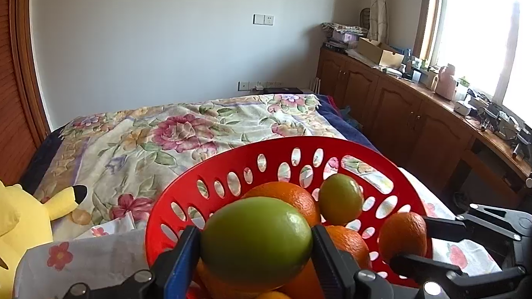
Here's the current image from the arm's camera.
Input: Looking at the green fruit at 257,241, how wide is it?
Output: It measures about 5.2 centimeters.
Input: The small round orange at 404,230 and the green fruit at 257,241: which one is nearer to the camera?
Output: The green fruit is closest.
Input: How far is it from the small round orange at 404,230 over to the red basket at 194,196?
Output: Best guess: 17.9 centimeters.
